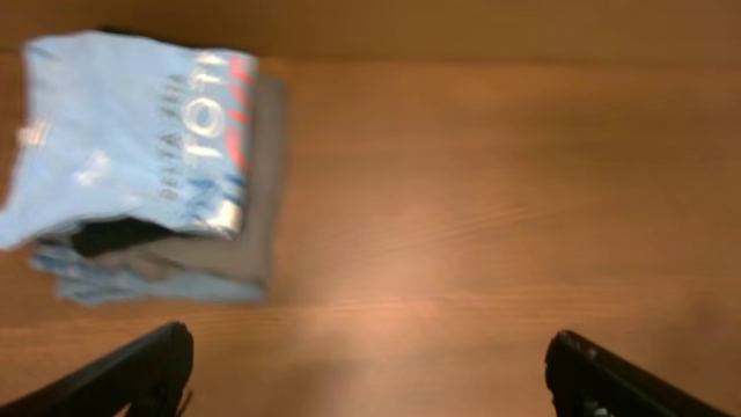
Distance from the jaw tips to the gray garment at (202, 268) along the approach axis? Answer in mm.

277 mm forward.

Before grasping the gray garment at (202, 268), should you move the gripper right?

no

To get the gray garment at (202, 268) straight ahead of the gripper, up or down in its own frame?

Down.

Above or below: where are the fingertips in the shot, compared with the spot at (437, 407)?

Above.

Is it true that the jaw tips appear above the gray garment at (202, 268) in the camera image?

No.

